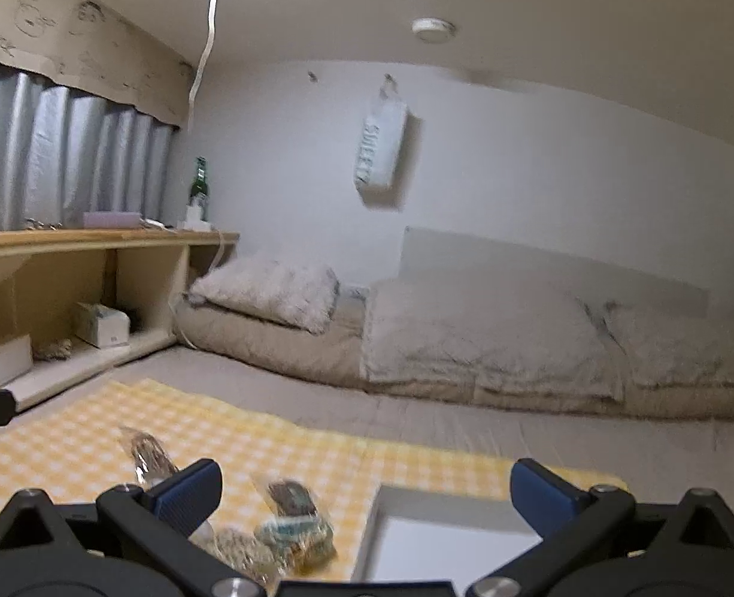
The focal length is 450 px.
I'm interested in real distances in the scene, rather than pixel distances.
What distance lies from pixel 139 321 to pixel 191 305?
0.169 m

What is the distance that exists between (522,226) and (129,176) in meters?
1.286

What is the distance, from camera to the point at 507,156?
4.494 ft

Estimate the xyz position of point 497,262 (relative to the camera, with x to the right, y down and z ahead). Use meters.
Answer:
(0.424, -0.122, 1.411)

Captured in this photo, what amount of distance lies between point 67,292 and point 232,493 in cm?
78.3

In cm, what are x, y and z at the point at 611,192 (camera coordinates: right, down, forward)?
(82.9, -38.3, 133.5)

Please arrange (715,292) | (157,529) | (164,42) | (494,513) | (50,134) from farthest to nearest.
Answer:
(715,292)
(164,42)
(50,134)
(494,513)
(157,529)

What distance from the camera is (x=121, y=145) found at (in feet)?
3.893

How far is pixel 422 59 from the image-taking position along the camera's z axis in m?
1.310

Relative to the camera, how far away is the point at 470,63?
127.7 centimetres

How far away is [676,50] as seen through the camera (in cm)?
83.2

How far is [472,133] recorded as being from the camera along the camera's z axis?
4.511ft

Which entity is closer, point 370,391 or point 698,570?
point 698,570

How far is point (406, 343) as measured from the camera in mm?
1102

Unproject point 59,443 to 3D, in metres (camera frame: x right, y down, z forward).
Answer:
(-0.475, 0.206, 0.538)

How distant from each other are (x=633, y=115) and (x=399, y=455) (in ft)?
4.582

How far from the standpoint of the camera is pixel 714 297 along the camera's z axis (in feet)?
4.293

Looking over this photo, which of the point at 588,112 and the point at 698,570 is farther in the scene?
the point at 588,112

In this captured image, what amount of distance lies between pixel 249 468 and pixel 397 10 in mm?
1141

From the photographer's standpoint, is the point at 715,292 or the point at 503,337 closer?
the point at 503,337

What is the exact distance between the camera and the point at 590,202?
4.428ft

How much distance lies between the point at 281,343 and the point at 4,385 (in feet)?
2.238

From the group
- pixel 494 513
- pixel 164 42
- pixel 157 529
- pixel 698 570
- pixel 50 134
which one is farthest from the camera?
pixel 164 42
